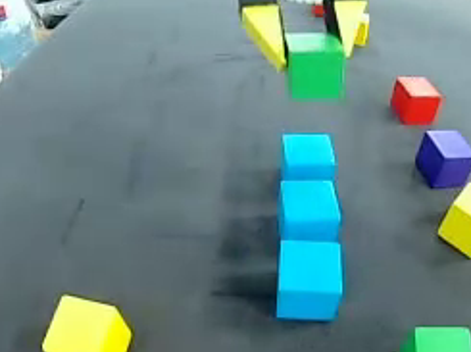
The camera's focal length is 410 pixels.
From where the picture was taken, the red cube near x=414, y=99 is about 30.4 centimetres away.
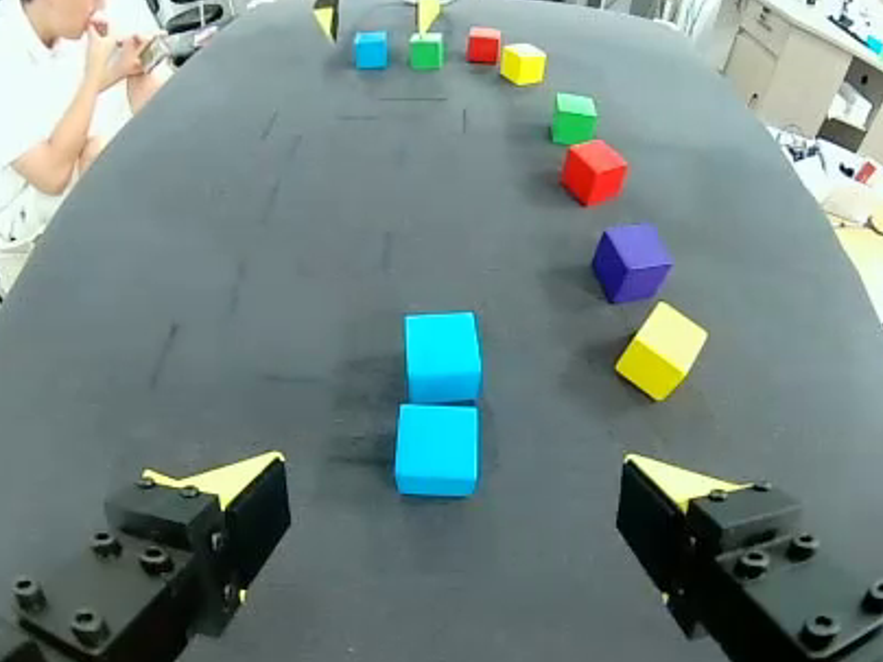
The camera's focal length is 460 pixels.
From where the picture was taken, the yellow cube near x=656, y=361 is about 19.8 centimetres away.
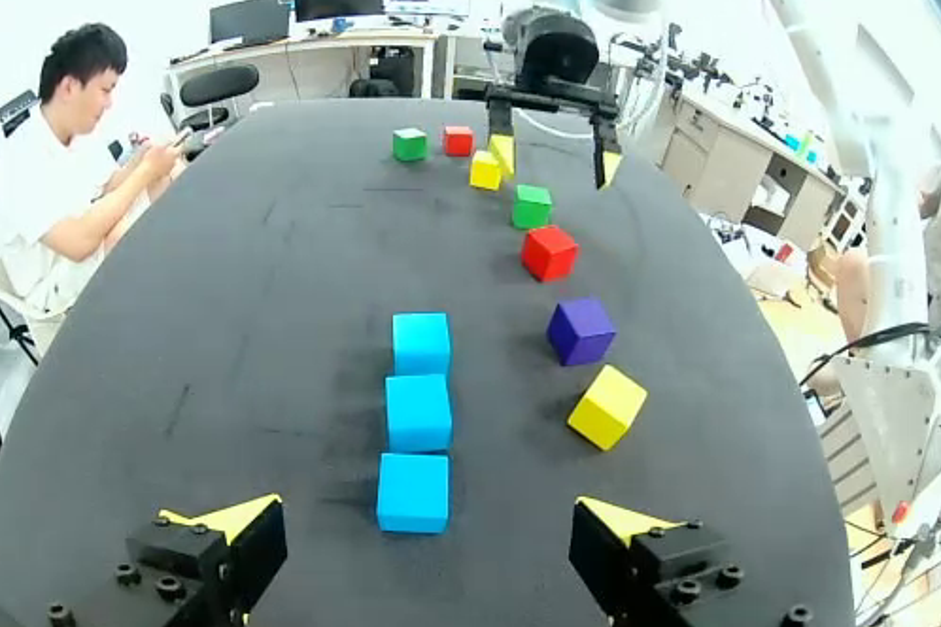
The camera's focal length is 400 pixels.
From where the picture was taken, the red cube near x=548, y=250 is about 27.9 centimetres away.
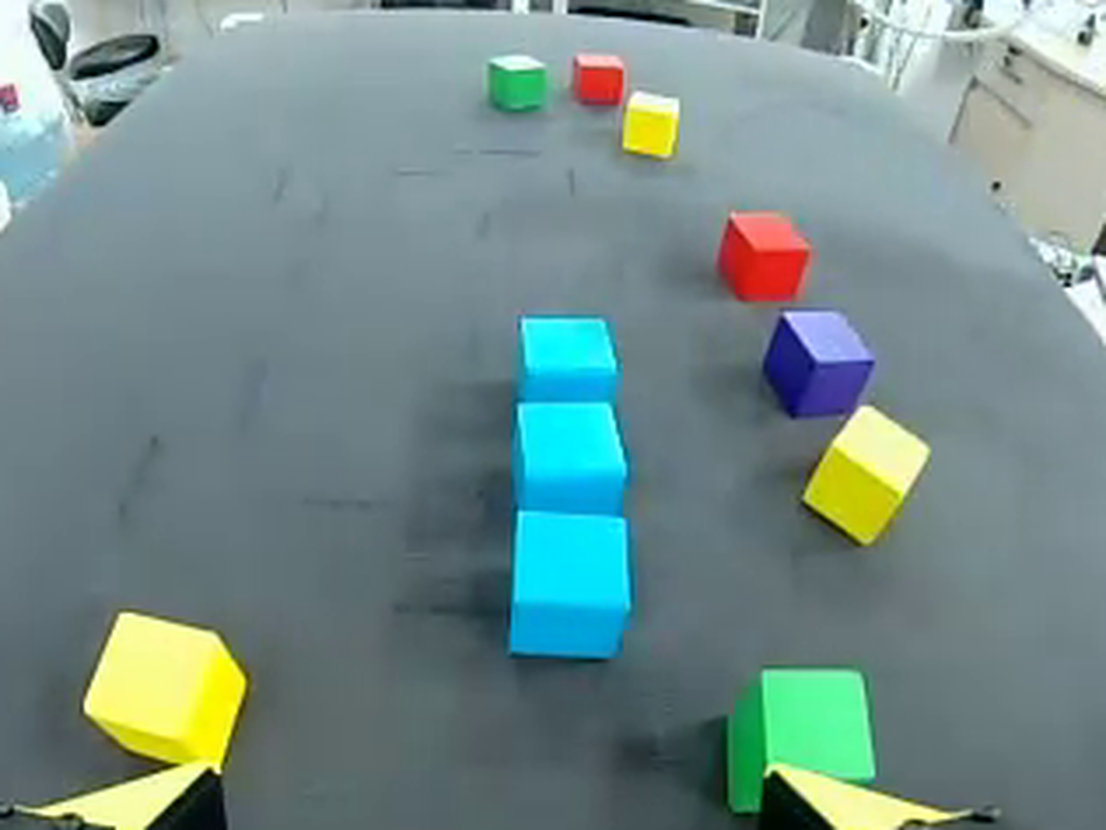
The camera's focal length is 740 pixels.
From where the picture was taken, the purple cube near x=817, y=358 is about 25.3 centimetres away.
